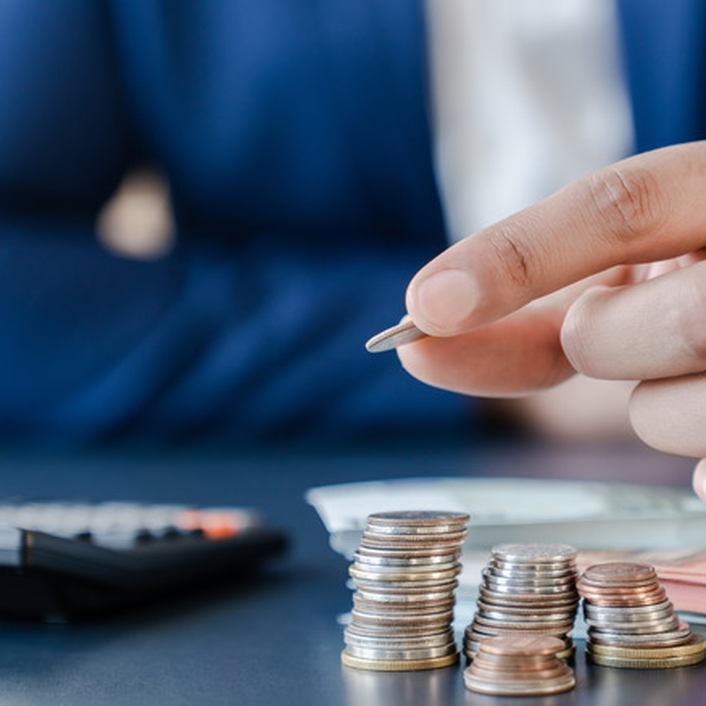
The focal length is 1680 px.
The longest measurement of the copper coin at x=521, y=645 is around 1.9 centimetres.
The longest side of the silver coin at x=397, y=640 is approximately 2.5 centimetres.
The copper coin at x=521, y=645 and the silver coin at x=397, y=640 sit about 3.2 centimetres from each other.
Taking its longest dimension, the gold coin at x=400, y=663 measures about 2.7 centimetres.
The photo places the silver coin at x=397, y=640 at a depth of 38.6 centimetres.
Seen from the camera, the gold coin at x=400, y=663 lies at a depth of 38.4 centimetres.
